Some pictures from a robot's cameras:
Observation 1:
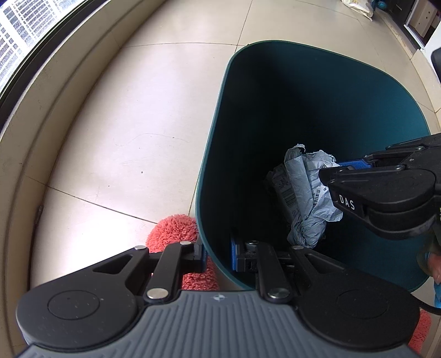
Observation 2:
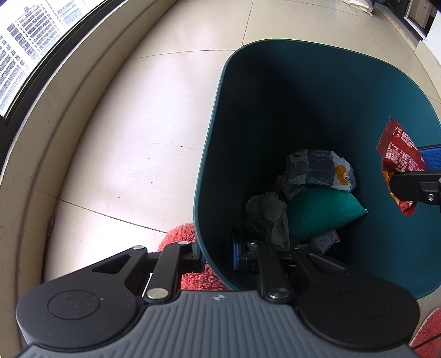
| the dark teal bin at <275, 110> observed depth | 24 cm |
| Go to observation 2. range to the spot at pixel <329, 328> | 4 cm |
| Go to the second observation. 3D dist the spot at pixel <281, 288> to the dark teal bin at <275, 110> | 22 cm |
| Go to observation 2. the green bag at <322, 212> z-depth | 30 cm |
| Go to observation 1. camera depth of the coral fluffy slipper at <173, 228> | 37 cm |
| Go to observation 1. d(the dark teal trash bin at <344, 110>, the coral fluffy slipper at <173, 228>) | 34 cm |
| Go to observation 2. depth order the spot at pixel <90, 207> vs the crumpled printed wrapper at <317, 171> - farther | the spot at pixel <90, 207> |
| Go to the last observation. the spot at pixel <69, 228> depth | 45 cm |
